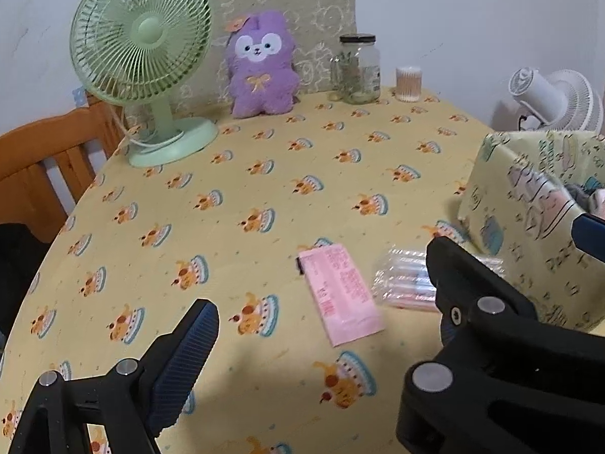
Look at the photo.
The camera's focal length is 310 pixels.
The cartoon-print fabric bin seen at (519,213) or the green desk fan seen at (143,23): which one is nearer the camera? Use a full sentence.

The cartoon-print fabric bin seen at (519,213) and the green desk fan seen at (143,23) differ in depth, and the closer of them is the cartoon-print fabric bin.

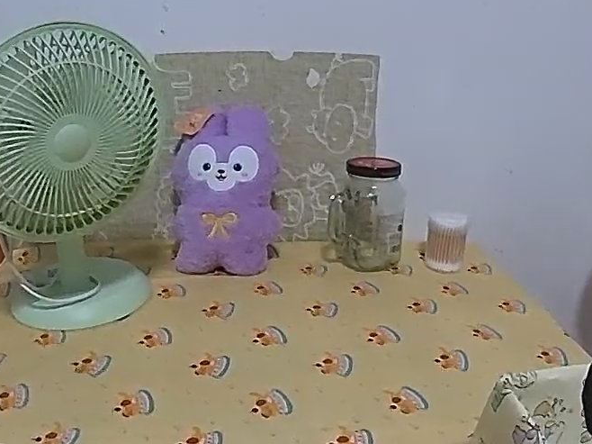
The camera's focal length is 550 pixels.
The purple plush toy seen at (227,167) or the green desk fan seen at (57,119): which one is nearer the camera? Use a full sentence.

The purple plush toy seen at (227,167) and the green desk fan seen at (57,119) differ in depth, and the closer of them is the green desk fan.

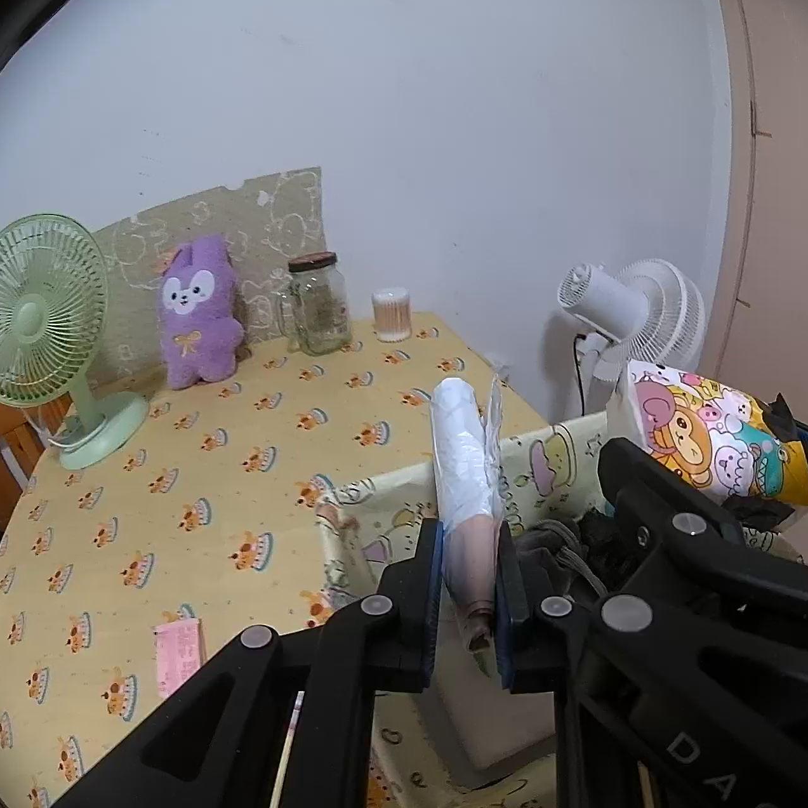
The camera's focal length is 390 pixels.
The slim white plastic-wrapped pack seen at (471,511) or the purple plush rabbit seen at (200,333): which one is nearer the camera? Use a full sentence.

The slim white plastic-wrapped pack seen at (471,511) and the purple plush rabbit seen at (200,333) differ in depth, and the closer of them is the slim white plastic-wrapped pack.

